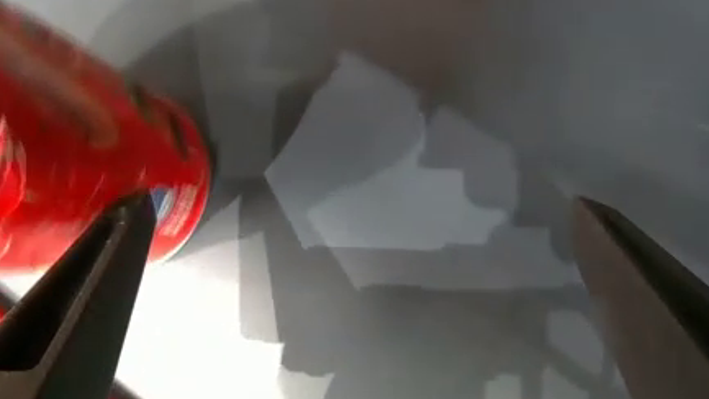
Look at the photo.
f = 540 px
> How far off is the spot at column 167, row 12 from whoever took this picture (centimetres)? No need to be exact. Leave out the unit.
22
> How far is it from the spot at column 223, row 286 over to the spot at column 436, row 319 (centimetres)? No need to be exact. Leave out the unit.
8
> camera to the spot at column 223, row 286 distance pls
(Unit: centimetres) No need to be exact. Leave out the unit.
20
